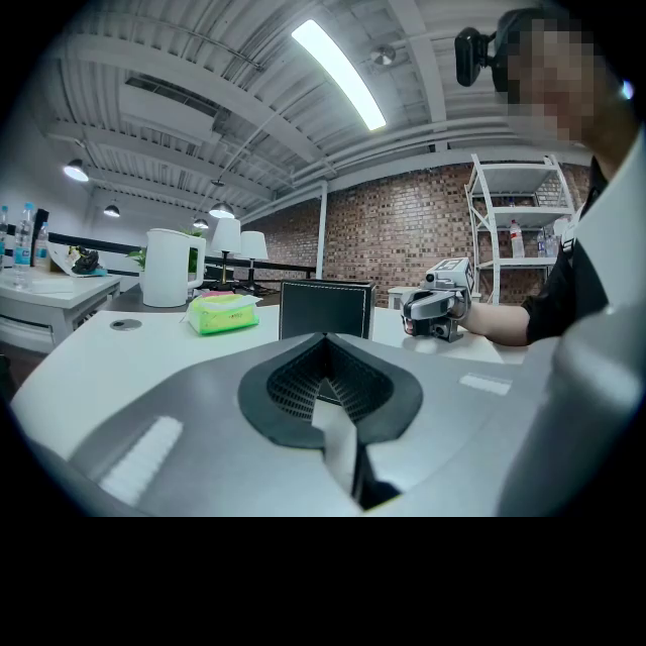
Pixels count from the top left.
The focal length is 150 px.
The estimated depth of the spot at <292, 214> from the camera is 3.38 meters.
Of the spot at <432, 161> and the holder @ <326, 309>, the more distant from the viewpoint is the spot at <432, 161>.
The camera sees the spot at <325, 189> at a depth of 2.64 meters.
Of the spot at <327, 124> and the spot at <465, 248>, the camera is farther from the spot at <327, 124>.
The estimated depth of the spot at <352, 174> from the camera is 2.45 meters.
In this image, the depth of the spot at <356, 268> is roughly 2.20 meters.
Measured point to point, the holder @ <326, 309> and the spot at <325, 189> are 2.80 meters apart.
